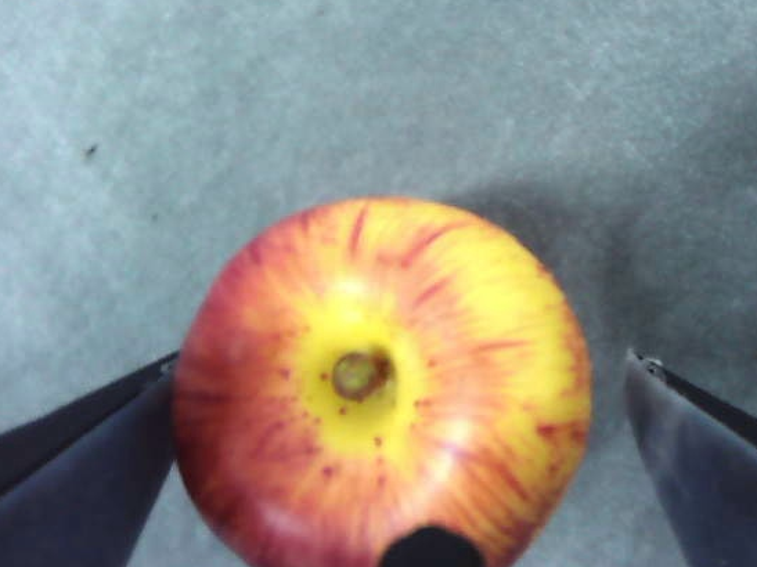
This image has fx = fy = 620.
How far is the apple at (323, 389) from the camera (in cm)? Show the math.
Physical size ~ 6.4 cm
Edges: (175, 389), (590, 389)
Apparent size = 590 - 175 = 415 px
Depth = focal length * physical size / apparent size = 620 * 6.4 / 415 = 9.6 cm
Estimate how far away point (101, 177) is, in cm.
17.1
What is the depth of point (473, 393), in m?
0.09
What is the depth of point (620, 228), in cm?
14.5
